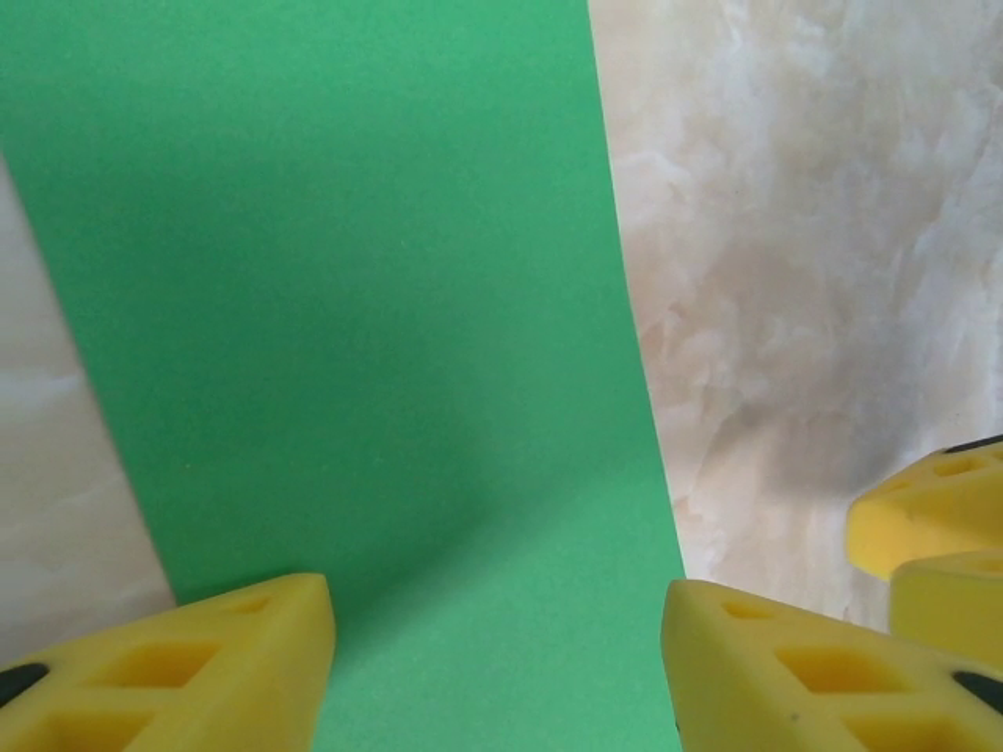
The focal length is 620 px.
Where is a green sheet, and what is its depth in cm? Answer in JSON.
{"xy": [325, 226], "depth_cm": 9.2}
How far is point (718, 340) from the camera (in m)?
0.14
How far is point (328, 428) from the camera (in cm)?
9.4
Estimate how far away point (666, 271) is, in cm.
13.4
